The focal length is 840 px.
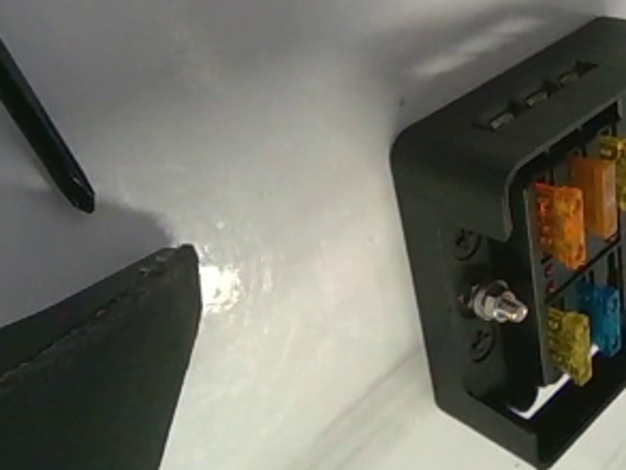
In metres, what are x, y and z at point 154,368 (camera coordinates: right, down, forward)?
(-0.024, 0.021, 0.138)

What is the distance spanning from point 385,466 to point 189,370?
0.074m

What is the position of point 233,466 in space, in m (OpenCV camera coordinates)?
(-0.016, 0.048, 0.185)

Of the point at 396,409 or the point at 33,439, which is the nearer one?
the point at 33,439

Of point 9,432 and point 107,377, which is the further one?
point 107,377

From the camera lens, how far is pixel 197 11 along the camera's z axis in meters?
0.145

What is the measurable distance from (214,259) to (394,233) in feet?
0.156

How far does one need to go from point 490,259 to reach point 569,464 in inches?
4.96

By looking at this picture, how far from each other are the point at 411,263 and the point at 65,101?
0.307 feet

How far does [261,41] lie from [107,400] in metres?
0.070

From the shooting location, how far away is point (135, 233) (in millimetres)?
151

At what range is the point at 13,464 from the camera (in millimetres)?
96

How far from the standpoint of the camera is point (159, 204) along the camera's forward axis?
152 mm

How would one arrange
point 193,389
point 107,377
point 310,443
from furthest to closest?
point 310,443, point 193,389, point 107,377

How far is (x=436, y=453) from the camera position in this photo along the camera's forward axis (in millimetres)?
233

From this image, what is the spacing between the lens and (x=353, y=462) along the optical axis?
8.28 inches

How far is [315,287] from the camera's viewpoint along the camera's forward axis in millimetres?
183

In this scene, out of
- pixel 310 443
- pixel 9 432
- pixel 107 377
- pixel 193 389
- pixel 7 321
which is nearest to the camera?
pixel 9 432

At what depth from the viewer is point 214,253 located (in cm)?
16.4

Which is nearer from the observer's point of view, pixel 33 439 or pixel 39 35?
pixel 33 439

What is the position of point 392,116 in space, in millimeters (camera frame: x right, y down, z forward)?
(17, -26, 182)

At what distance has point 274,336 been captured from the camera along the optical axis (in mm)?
180
